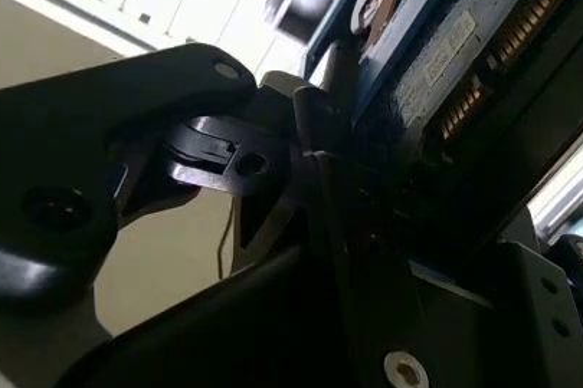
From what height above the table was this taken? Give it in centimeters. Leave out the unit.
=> 45.3
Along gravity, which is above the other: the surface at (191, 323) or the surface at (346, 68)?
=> surface at (191, 323)
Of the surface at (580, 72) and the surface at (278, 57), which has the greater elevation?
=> surface at (580, 72)
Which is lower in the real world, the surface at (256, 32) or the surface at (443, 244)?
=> surface at (256, 32)
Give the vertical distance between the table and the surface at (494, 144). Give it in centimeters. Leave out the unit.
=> 37.1
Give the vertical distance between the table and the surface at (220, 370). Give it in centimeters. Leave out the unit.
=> 41.4
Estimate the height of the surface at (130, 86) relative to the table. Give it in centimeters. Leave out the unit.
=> 37.4
